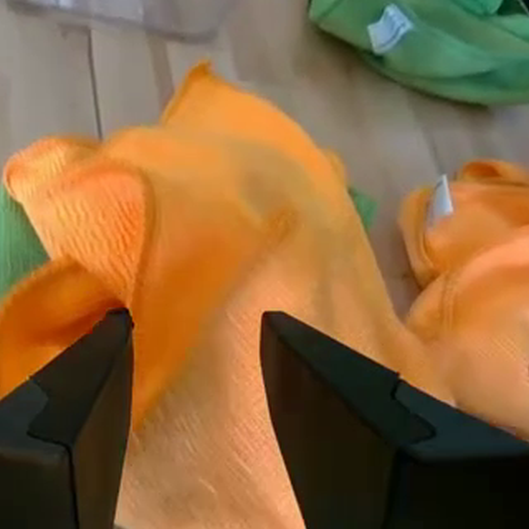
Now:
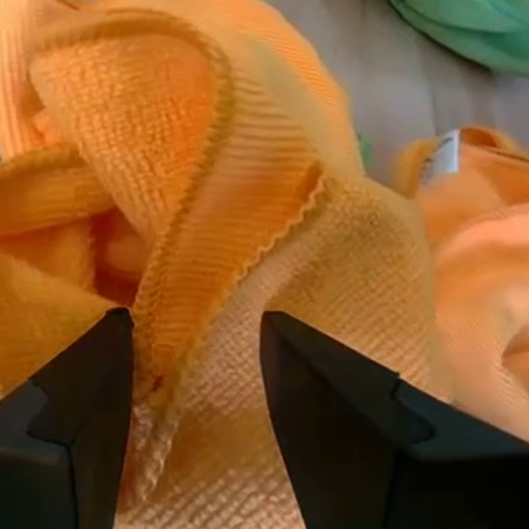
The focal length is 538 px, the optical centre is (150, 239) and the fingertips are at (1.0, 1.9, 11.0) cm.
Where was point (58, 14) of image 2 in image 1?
[82, 157]
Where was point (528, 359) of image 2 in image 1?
out of view
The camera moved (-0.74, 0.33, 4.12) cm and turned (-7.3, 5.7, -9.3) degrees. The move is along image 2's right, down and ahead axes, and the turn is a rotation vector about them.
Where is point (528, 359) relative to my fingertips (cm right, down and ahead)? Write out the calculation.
Match in image 1: out of view, so can't triangulate
Depth ≈ 23.6 cm
Right of the camera ≈ 16.8 cm
Down from the camera ≈ 5.3 cm
Offset = (right, down, depth) − fingertips = (16.8, 5.3, 23.6) − (1.0, 1.9, 11.0) = (15.8, 3.4, 12.6) cm
Between the fingers? no
